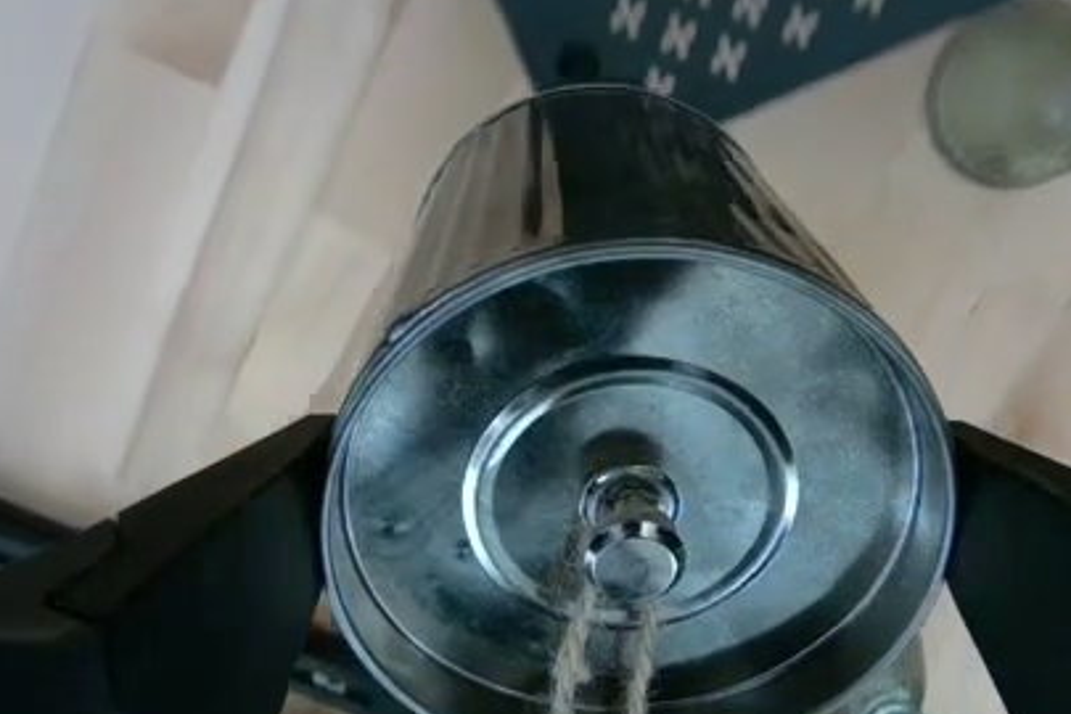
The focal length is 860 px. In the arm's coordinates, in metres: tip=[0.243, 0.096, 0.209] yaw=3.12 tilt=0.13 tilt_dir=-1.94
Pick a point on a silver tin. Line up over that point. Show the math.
Silver tin: at (628, 514)
Where the gripper would land: (629, 457)
Offset right in the image ≈ -0.002 m
Offset up in the image ≈ -0.001 m
Image right, in the arm's axes = (cos(yaw), sin(yaw)) = (cos(3.12), sin(3.12)) = (-1.000, 0.022)
Image up, in the arm's axes = (-sin(yaw), cos(yaw)) = (-0.022, -1.000)
Move = offset right * image right + offset up * image up = -0.002 * (-1.000, 0.022) + (-0.001) * (-0.022, -1.000) = (0.002, 0.001) m
Target = tip + move = (0.243, 0.096) + (0.002, 0.001) = (0.245, 0.097) m
Distance to move = sqrt(0.002^2 + 0.001^2) = 0.002 m
Lined up already (within 0.02 m)? 0.002 < 0.02, so yes
